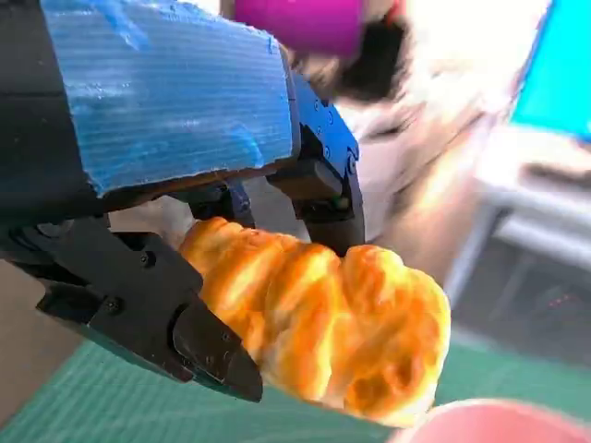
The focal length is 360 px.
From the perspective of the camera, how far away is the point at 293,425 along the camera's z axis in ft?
0.925

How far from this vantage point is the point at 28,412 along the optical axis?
25.5 cm

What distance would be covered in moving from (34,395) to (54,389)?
1.2 cm

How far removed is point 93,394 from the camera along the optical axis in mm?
275

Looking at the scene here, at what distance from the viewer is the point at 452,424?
8.15 inches

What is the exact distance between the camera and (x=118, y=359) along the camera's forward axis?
0.308 m

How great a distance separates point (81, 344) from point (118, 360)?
3.7cm

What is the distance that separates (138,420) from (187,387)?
0.043 m

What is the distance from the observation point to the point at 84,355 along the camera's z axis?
0.998ft

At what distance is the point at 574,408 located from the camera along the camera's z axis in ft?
1.140

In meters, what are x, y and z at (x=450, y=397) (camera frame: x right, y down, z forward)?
(0.145, 0.161, 0.334)

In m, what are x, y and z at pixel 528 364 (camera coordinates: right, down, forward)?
(0.258, 0.154, 0.394)

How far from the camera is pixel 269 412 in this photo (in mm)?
288

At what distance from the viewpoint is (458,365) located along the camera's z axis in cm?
37.2

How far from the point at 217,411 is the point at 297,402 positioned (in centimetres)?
6.6

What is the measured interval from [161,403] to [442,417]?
0.670 feet

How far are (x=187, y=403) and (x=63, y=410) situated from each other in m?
0.087

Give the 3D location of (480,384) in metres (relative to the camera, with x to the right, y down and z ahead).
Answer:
(0.185, 0.159, 0.355)
